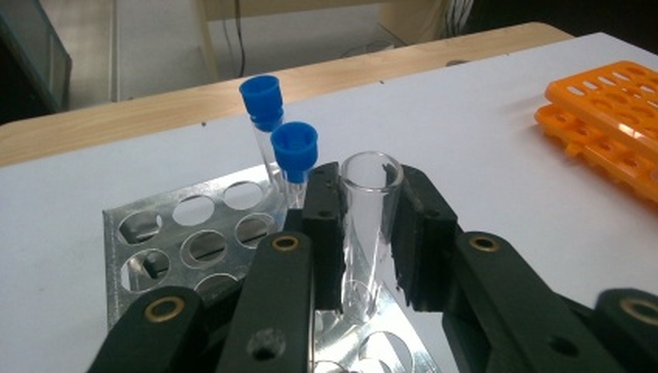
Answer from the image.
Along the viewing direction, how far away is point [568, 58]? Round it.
45 cm
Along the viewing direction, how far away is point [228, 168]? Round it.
28 cm
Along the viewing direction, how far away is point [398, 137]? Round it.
32 cm
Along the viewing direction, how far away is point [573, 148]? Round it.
29 cm
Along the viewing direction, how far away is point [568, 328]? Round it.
5 cm
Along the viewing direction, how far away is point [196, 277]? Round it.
13 cm
